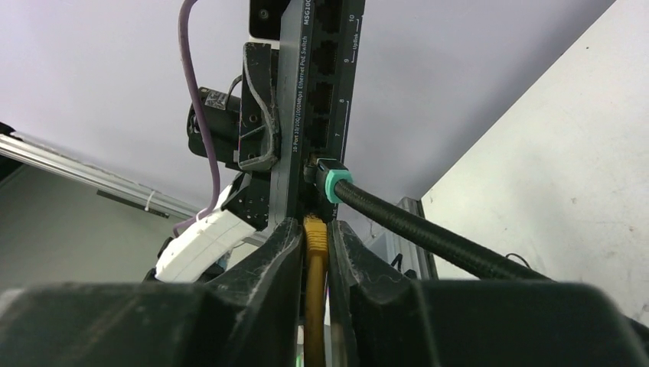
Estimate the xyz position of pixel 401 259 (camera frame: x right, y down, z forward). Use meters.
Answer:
(0.160, 0.155, 0.670)

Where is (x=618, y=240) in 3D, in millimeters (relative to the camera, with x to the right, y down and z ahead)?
(306, 59, 338)

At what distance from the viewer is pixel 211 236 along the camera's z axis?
1.392 feet

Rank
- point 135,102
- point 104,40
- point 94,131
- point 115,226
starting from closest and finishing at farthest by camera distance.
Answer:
point 104,40
point 135,102
point 94,131
point 115,226

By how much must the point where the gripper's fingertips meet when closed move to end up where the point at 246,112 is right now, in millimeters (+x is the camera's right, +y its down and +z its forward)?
(-56, -73, 109)

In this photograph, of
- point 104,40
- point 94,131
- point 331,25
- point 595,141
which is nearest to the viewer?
point 331,25

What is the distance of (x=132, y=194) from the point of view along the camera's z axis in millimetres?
780

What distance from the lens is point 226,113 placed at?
1.084 ft

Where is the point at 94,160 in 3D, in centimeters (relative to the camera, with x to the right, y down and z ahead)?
(-51.8, -5.2, 74.9)

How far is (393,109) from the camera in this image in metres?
0.624

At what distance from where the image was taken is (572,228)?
1.271ft

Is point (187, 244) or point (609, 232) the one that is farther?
point (187, 244)

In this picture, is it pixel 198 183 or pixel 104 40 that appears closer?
pixel 104 40

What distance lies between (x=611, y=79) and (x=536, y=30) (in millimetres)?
154

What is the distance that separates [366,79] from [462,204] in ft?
0.911

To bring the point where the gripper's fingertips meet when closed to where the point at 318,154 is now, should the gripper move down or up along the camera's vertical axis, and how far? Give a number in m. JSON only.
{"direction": "up", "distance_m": 0.031}

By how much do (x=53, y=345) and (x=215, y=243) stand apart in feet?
1.394

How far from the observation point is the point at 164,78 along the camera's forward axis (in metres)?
0.602

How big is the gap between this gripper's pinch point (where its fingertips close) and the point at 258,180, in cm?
22.0

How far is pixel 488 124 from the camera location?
63.0cm

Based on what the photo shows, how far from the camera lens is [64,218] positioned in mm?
2577

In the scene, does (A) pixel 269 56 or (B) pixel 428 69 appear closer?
(A) pixel 269 56

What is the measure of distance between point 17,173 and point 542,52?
3556 mm

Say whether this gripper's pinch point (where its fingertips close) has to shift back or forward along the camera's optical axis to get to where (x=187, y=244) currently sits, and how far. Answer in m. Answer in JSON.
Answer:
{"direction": "forward", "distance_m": 0.288}

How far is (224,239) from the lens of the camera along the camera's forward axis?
42.8 centimetres

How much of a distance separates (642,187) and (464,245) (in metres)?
0.382

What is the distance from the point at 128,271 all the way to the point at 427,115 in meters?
2.655
